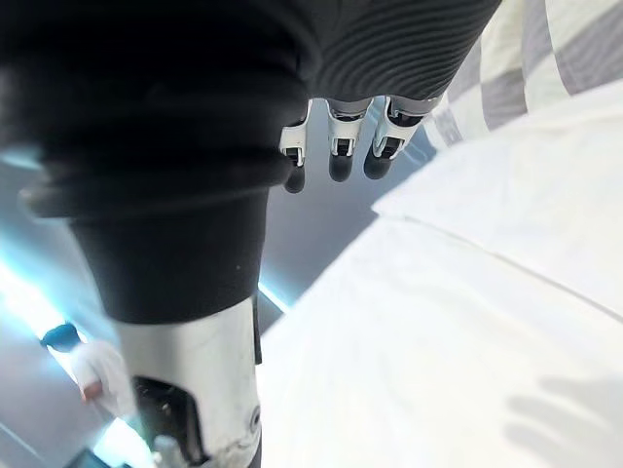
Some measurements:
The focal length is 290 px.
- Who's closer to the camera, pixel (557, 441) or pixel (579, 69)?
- pixel (557, 441)
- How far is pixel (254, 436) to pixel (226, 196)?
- about 6.1 centimeters
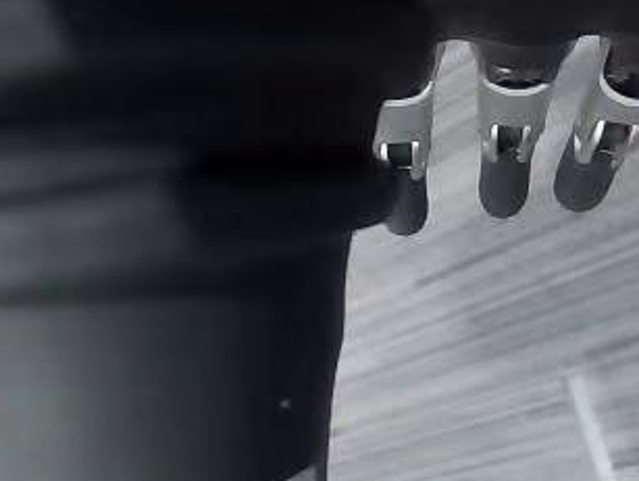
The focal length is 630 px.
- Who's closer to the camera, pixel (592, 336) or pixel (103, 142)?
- pixel (103, 142)
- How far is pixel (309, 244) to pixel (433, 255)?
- about 64.5 centimeters
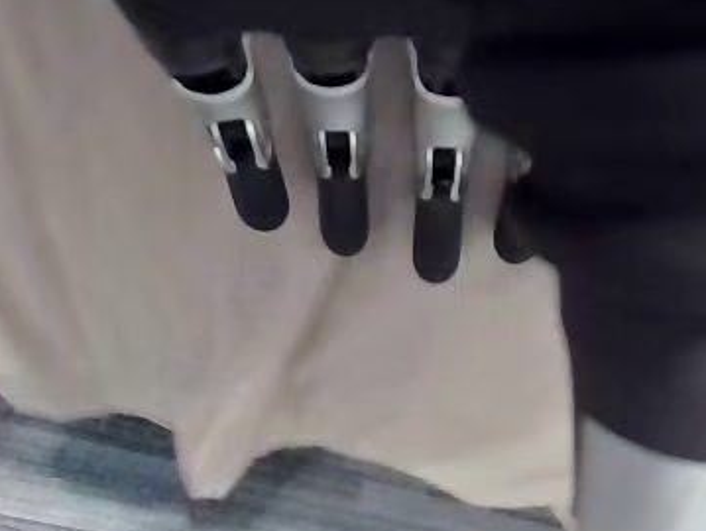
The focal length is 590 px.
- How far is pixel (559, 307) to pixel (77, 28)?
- about 13.2 centimeters
